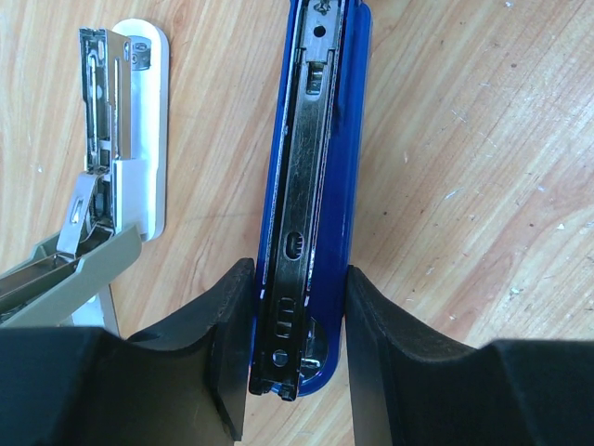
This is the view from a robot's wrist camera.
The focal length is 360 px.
What depth would a depth sensor at the camera report for the point at (347, 213)?
[a] 0.180 meters
[b] 0.128 meters
b
From where the camera sits, does the point at (103, 289) lie nearer than the point at (150, 158)?
[a] Yes
[b] No
b
Could you work out the distance between the point at (103, 289) and the point at (150, 158)?
[a] 0.090 meters
[b] 0.061 meters
a
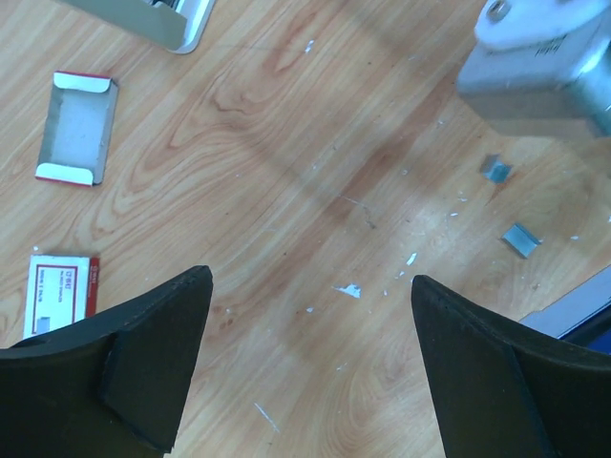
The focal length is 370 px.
What depth would a depth sensor at the camera report for the point at (255, 359)?
[a] 0.232 meters
[b] 0.374 meters
a
From where the camera sits, does the point at (507, 23) lie nearer than the point at (584, 204)?
[a] No
[b] Yes
b
Could you work out the distance between the point at (49, 190) and the point at (255, 359)?
[a] 0.276 meters
[b] 0.176 meters
[c] 0.679 meters
[d] 0.433 meters
b
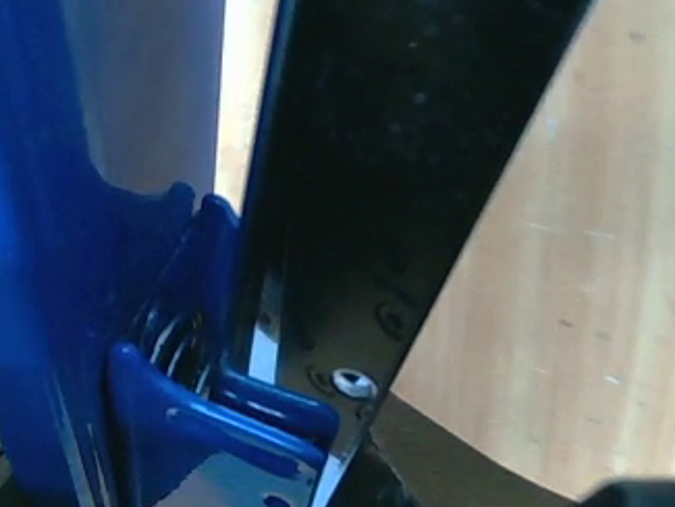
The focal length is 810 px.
What depth would a depth sensor at the camera report for the point at (391, 302)?
[a] 0.115 meters
[b] 0.343 meters
[c] 0.067 meters
[d] 0.199 meters
c
From where the camera sits, does the point at (354, 275) lie nearer than the point at (644, 96)?
[a] No
[b] Yes
b
Could you work out the distance between the point at (354, 275) and the point at (472, 412)?
[a] 0.162 meters
[b] 0.058 meters
[c] 0.271 meters
[d] 0.097 meters
a
